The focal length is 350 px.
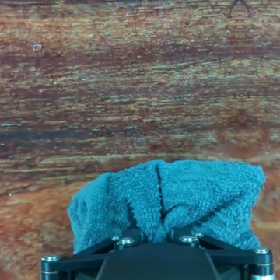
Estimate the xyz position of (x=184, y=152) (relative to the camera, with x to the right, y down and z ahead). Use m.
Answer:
(0.041, 0.012, 0.324)

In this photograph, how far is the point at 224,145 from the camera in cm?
32.3

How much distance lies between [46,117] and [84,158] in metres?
0.05

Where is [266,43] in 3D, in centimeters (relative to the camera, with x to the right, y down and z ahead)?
(11.8, -9.1, 32.5)

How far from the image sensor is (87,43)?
32.8 cm

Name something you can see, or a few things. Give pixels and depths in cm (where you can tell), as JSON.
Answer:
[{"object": "cloth", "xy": [168, 198]}, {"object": "wood grain", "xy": [142, 85], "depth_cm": 32.6}]

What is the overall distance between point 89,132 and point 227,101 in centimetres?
13.1

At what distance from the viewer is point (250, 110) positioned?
12.73 inches

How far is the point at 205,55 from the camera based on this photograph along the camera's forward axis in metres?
0.33

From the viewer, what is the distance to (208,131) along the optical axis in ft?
1.06

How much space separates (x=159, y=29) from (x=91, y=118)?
10.3 centimetres

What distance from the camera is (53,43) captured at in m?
0.33

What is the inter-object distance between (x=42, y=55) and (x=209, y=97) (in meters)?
0.16

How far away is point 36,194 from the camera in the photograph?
0.32 meters

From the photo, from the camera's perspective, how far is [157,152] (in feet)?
1.06
